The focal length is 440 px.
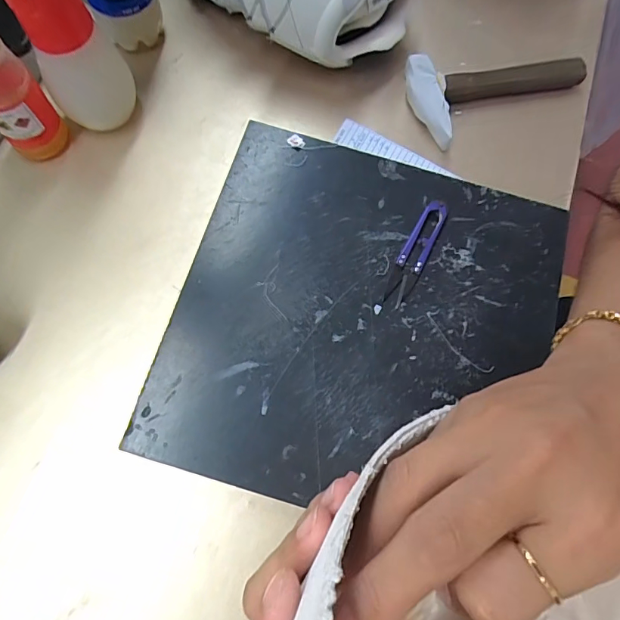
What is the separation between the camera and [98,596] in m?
0.315

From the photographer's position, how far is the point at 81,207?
1.323ft

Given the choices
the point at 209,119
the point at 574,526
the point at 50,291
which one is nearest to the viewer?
the point at 574,526

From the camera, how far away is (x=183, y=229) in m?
0.397

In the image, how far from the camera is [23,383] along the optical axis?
0.349 m

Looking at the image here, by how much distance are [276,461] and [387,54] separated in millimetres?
391

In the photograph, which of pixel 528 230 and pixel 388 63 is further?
pixel 388 63

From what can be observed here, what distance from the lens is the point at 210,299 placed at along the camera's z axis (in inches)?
14.12

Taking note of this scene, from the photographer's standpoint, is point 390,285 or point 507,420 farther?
point 390,285

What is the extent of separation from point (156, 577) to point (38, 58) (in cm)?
41.2

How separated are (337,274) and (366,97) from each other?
217mm

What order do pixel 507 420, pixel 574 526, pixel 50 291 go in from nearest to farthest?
pixel 574 526 → pixel 507 420 → pixel 50 291

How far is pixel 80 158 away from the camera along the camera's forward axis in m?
0.416

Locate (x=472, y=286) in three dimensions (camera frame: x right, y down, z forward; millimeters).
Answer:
(138, -20, 373)

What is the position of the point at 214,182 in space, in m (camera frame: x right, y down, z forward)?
(-0.088, -0.117, 0.405)

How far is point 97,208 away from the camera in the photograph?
1.330 feet

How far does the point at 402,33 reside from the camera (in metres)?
0.437

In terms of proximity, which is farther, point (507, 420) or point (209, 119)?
point (209, 119)

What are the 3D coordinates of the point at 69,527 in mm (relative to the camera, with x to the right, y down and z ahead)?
(-177, 160, 324)

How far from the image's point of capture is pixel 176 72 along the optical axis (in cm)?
44.4

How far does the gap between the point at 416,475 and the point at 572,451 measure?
50mm

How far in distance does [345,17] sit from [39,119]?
10.80 inches

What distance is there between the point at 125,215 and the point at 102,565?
285 millimetres
